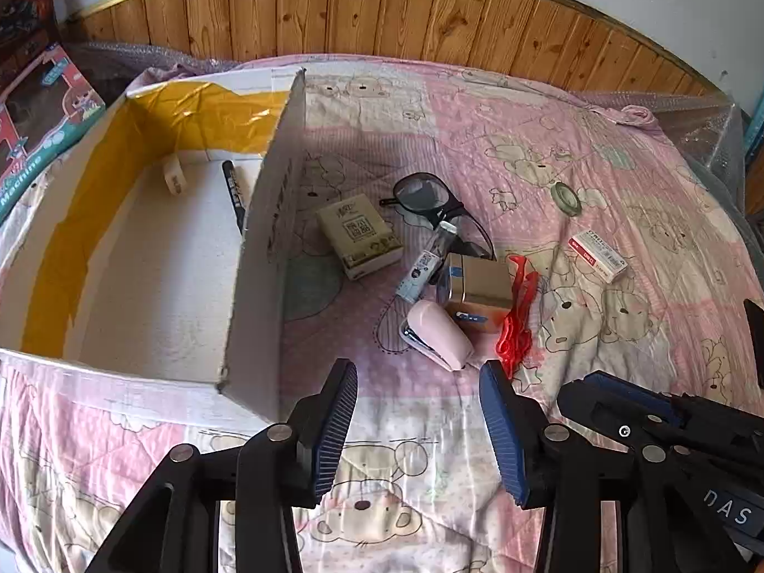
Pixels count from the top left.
Need to know the nearer one: the gold case or the small tube. -> The gold case is closer.
At what distance from the camera does the small white plug appear (m)? -> 0.297 meters or so.
What's farther from the viewpoint: the quilt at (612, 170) or the tan carton? -> The quilt is further.
I need to know which is nearer the camera, the box or the pink stapler. -> The box is closer.
I want to know how far the black marker is from the camera. Measure in m. -> Roughly 0.323 meters from the viewpoint.
